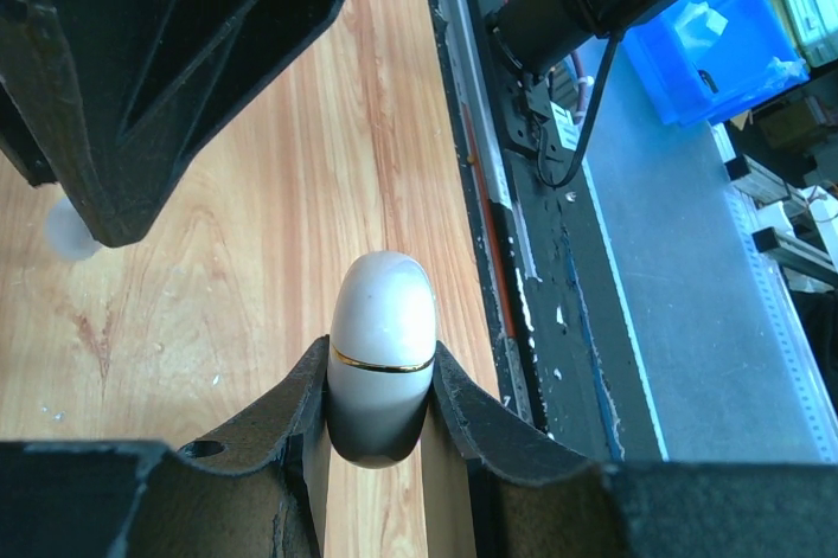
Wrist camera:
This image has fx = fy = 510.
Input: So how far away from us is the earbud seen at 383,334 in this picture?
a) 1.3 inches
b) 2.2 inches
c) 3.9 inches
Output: c
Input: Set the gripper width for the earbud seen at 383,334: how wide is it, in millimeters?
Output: 21 millimeters
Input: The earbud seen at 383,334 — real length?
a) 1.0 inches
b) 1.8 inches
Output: b
